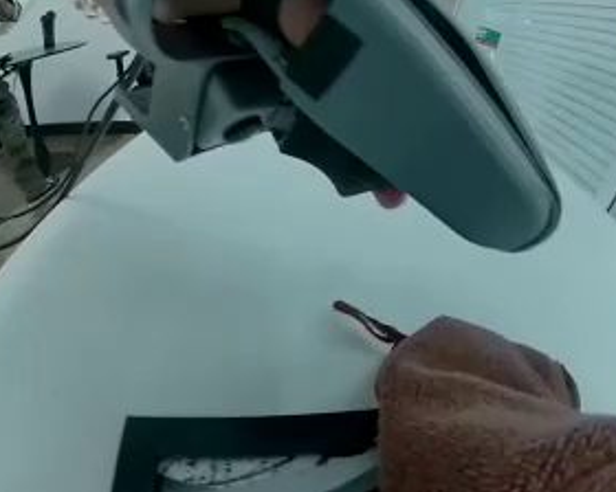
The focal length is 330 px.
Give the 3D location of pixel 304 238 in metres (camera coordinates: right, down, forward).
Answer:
(-0.002, -0.005, 0.242)

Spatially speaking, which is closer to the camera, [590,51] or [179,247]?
[179,247]

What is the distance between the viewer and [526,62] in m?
0.593

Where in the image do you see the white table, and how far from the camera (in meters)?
(168, 286), 0.198 meters

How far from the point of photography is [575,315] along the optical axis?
191 mm

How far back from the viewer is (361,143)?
3.37 inches

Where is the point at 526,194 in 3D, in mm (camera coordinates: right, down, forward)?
(54, -15, 72)

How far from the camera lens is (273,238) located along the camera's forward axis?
0.239 m

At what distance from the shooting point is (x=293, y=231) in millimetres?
247

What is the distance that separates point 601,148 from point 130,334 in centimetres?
59.5

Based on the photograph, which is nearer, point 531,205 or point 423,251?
point 531,205

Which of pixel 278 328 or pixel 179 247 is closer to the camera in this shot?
pixel 278 328

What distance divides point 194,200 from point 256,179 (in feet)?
0.199

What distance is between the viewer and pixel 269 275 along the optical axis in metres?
0.208

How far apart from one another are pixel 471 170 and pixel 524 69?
2.557 feet

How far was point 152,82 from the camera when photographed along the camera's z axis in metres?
0.125

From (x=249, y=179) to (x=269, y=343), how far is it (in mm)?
175

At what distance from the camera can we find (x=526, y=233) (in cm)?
7.7

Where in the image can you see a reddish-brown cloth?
(489, 460)
